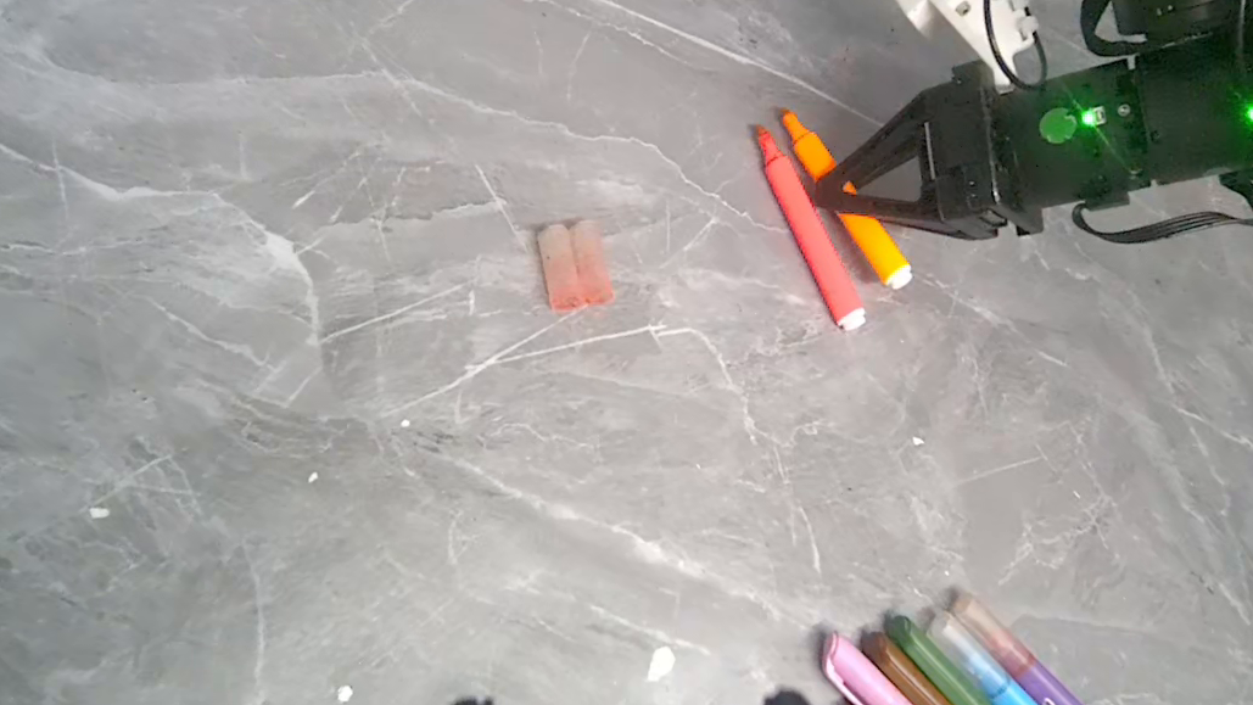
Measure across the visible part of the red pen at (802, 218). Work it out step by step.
True span: about 12.2 cm
Edges: (759, 127), (855, 328)
Apparent span = sqrt((855 - 759)^2 + (328 - 127)^2) = 223 px
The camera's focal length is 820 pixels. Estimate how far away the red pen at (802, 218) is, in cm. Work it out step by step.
Distance = focal length * true span / apparent span = 820 * 12.2 / 223 = 44.9 cm
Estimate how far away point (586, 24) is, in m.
0.476
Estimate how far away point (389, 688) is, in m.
0.293
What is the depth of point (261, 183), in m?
0.363
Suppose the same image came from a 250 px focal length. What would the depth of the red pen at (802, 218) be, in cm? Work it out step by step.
Distance = focal length * true span / apparent span = 250 * 12.2 / 223 = 13.7 cm
